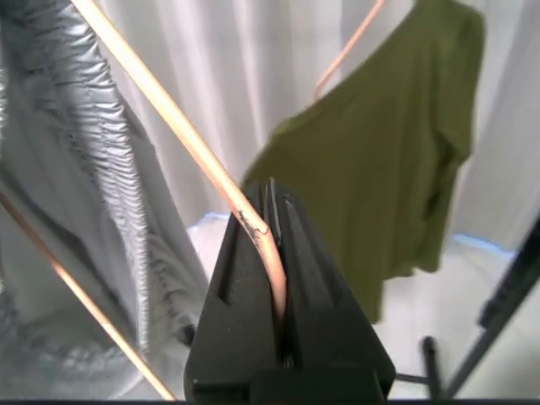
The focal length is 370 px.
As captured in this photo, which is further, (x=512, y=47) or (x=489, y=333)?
(x=512, y=47)

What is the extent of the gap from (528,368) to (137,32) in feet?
4.974

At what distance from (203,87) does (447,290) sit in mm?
1079

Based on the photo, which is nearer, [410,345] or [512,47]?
[512,47]

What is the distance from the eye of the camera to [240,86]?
3.781 feet

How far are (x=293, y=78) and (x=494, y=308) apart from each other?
0.775 meters

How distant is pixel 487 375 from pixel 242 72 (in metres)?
1.143

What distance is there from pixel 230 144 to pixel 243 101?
193 millimetres

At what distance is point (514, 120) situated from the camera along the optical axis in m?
1.037

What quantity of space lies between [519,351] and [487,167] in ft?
1.822

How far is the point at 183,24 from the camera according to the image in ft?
3.402

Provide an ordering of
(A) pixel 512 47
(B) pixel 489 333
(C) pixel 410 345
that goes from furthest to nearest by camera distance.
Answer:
(C) pixel 410 345 > (A) pixel 512 47 > (B) pixel 489 333

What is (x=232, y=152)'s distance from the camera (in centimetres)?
135.7

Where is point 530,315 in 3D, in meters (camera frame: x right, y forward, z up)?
(0.817, 1.214, -0.358)

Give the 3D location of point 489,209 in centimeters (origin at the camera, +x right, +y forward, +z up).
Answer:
(72.7, 127.3, -2.5)

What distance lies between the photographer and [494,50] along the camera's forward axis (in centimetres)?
90.8

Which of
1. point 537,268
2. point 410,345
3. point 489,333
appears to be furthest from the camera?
point 410,345

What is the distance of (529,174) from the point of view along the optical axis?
114.2 centimetres

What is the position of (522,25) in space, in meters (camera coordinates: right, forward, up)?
(0.573, 0.876, 0.405)

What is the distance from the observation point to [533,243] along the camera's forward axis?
0.546 meters

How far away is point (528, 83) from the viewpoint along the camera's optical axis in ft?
3.165

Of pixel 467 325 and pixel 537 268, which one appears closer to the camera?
pixel 537 268

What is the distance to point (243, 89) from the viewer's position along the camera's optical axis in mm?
1158
